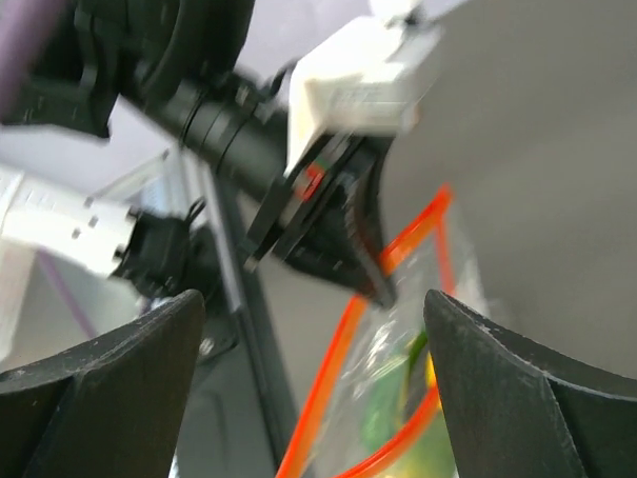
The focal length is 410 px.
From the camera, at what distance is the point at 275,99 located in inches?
8.68

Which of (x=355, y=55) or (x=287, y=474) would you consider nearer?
(x=355, y=55)

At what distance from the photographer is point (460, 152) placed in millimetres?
493

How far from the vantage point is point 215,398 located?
475 millimetres

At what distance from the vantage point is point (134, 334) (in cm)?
10.0

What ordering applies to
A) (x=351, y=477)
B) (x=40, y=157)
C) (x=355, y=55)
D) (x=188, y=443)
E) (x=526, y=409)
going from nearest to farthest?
(x=526, y=409) → (x=355, y=55) → (x=351, y=477) → (x=188, y=443) → (x=40, y=157)

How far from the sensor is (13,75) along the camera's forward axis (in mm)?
190

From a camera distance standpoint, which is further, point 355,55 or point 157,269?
point 157,269

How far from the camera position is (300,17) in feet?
2.085

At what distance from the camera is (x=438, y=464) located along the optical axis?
319 millimetres

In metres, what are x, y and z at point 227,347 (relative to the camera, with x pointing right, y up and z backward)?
(-0.108, -0.130, -0.493)

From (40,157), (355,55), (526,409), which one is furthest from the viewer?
(40,157)

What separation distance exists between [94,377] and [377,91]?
0.133m

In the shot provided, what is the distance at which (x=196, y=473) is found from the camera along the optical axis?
0.442 metres

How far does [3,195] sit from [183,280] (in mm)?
190

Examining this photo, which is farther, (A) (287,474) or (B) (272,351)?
(B) (272,351)

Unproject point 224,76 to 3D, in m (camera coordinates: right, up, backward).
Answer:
(-0.048, 0.083, -0.211)

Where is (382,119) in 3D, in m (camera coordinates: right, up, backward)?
(0.027, 0.050, -0.172)

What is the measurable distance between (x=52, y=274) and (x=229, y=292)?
39.0cm

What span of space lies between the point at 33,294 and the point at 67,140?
0.895 feet

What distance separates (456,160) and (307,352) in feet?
0.931

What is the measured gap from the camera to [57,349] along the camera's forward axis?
2.051 ft

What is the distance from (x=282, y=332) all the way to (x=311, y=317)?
39 mm
